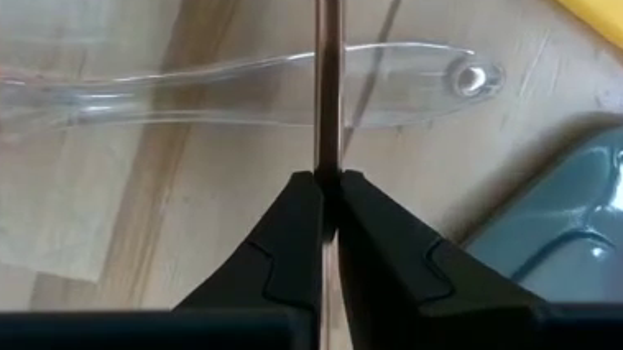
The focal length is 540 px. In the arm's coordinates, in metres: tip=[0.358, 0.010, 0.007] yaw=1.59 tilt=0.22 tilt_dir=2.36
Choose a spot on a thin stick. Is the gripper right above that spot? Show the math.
Thin stick: at (329, 138)
Going straight down, the gripper lands at: (321, 177)
Error right in the picture ≈ 0.000 m
Error up in the picture ≈ 0.010 m
Picture right, in the arm's axes = (cos(yaw), sin(yaw)) = (cos(1.59), sin(1.59)) = (-0.019, 1.000)
Picture up, in the arm's axes = (-sin(yaw), cos(yaw)) = (-1.000, -0.019)
Move = error right × picture right + error up × picture up = 0.000 × (-0.019, 1.000) + 0.010 × (-1.000, -0.019) = (-0.010, 0.000) m
Goal = tip + move = (0.358, 0.010) + (-0.010, 0.000) = (0.348, 0.010) m
Distance to move = √((-0.010)² + 0.000²) = 0.010 m
Lined up (within 0.02 m)? 0.010 < 0.02, so yes
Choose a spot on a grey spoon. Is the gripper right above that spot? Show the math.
Grey spoon: at (600, 221)
Going straight down, the gripper lands at: (321, 177)
Error right in the picture ≈ 0.074 m
Error up in the picture ≈ -0.015 m
Picture right, in the arm's axes = (cos(yaw), sin(yaw)) = (cos(1.59), sin(1.59)) = (-0.019, 1.000)
Picture up, in the arm's axes = (-sin(yaw), cos(yaw)) = (-1.000, -0.019)
Move = error right × picture right + error up × picture up = 0.074 × (-0.019, 1.000) + (-0.015) × (-1.000, -0.019) = (0.014, 0.074) m
Goal = tip + move = (0.358, 0.010) + (0.014, 0.074) = (0.372, 0.084) m
Distance to move = √(0.014² + 0.074²) = 0.075 m
Lined up (within 0.02 m)? 0.075 ≥ 0.02, so no
